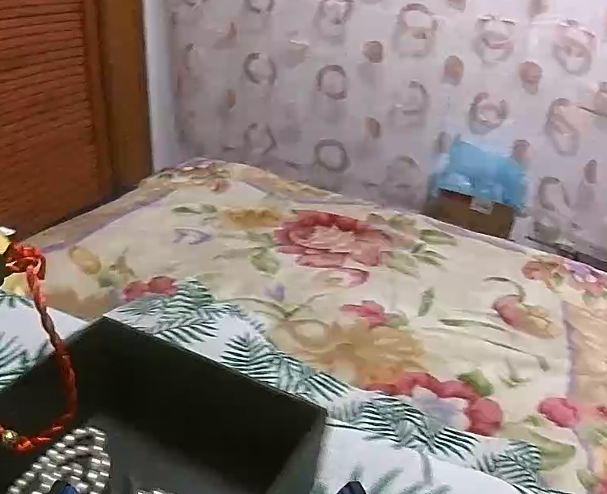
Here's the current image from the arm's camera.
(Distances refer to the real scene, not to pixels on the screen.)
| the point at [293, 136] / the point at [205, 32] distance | 61.2 centimeters |
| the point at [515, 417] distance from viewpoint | 64.6 centimeters |
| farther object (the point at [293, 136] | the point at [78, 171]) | the point at [293, 136] |
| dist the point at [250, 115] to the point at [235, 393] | 202.8 centimeters |
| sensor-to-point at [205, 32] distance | 201.0 centimeters |
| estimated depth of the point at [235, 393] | 19.6 centimeters |
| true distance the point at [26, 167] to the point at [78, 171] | 18.5 centimeters |
